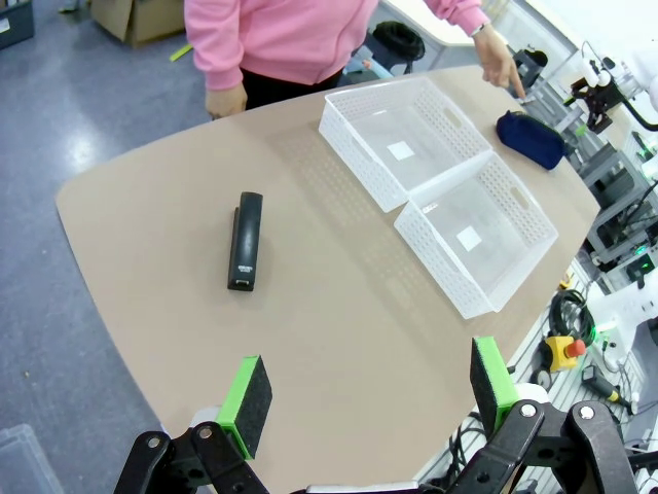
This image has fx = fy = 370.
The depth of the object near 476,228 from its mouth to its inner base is 0.071 metres.
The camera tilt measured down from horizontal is 56 degrees.
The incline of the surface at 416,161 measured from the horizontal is 0 degrees.
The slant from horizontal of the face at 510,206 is 82 degrees.
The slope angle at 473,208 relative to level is 1 degree.
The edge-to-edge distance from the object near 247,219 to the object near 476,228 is 0.213 metres.
